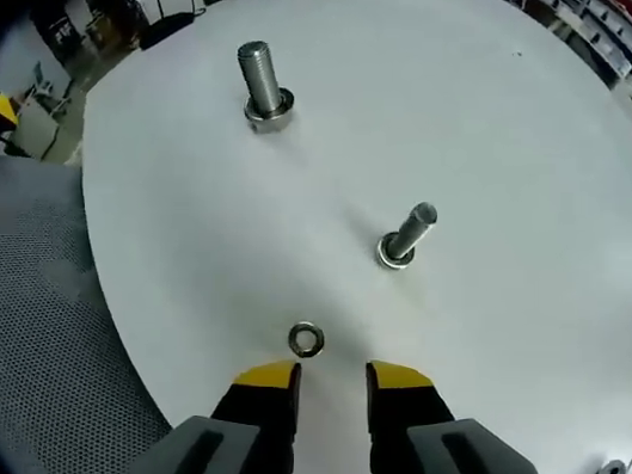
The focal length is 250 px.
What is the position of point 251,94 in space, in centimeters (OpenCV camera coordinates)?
(-4.3, -9.6, 14.7)

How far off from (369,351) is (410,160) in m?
0.128

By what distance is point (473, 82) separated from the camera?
0.192 metres

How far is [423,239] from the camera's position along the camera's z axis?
14.5cm

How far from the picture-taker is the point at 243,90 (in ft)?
0.647

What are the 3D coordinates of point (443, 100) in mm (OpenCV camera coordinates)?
(113, -124, 182)

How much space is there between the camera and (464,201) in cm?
15.1

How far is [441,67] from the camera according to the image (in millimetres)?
199

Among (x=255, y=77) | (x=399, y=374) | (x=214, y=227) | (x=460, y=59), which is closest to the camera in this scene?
(x=399, y=374)

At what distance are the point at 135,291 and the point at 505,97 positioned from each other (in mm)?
393

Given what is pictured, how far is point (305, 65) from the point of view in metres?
0.204

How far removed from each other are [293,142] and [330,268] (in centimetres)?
9.4

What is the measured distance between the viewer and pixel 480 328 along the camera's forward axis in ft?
0.410

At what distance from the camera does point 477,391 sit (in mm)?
112

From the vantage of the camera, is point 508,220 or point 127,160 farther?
point 127,160

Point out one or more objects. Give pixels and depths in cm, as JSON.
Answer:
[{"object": "small flat steel washer", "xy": [304, 340], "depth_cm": 13.1}, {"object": "thicker steel bolt", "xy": [262, 84], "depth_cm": 13.7}, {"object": "thin upright threaded steel stud", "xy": [406, 237], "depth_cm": 10.8}, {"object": "round white bench", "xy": [496, 111], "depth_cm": 17.9}]

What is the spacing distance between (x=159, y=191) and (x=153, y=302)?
0.280 feet

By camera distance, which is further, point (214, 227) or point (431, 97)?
point (431, 97)
